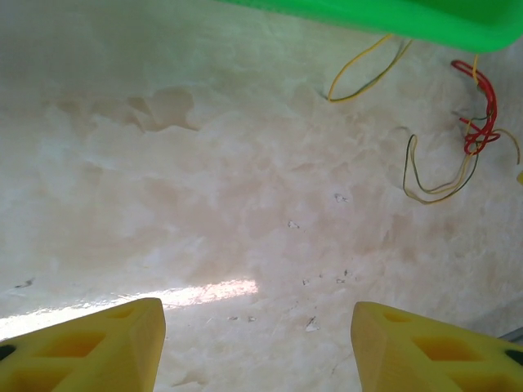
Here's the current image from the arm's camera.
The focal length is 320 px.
In the pointing direction, the distance still to close between the jaws and the bright green perforated plastic basket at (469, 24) is 13.4cm.
To face the bright green perforated plastic basket head-on, the hand should translate 11.8cm right and 8.1cm up.
